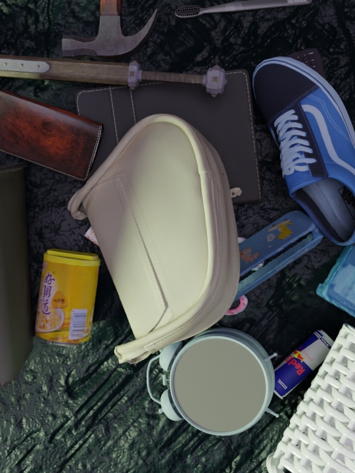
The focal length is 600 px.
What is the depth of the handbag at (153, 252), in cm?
66.9
